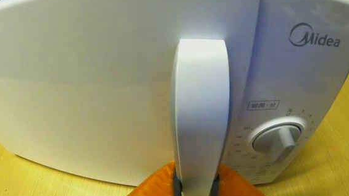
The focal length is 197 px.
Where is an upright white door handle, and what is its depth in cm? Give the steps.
Location: (201, 101)
Edges: (174, 121), (227, 119)
Span in the image = √((227 − 174)² + (121 − 119)²) = 53 px
Physical span ≈ 2.1 cm
Distance from the camera = focal length × physical span / span in the image = 197 × 2.1 / 53 = 7.8 cm
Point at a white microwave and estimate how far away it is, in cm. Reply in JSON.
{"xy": [97, 70], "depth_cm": 9.2}
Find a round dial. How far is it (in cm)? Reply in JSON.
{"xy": [277, 139], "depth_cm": 12.1}
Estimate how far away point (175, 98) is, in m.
0.072
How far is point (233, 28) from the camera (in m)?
0.079
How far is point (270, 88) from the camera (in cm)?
10.1
